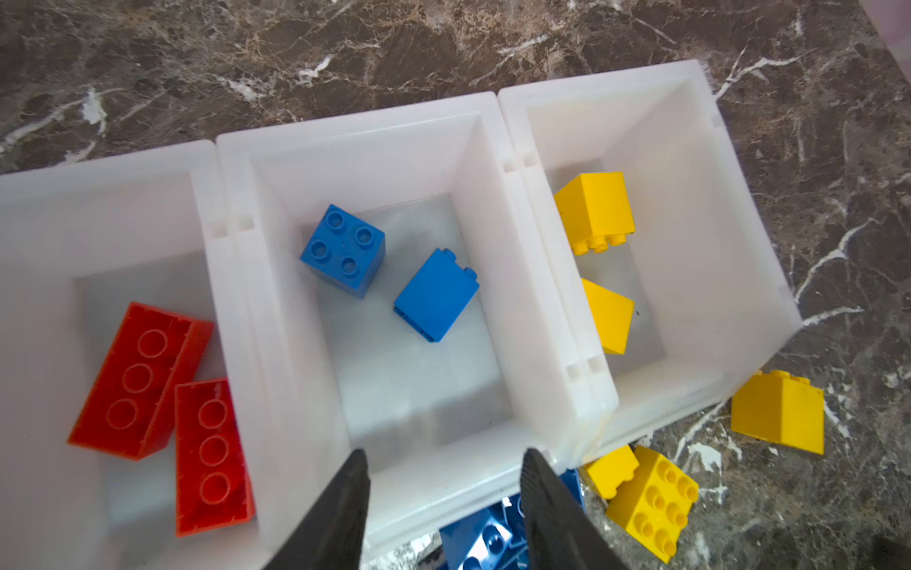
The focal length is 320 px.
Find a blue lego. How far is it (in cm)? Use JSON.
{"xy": [346, 248], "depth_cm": 16.3}
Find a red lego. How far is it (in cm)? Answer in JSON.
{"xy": [125, 424], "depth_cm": 15.3}
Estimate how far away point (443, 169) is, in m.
0.18
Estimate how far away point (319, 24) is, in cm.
22.8
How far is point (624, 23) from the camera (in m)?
0.27
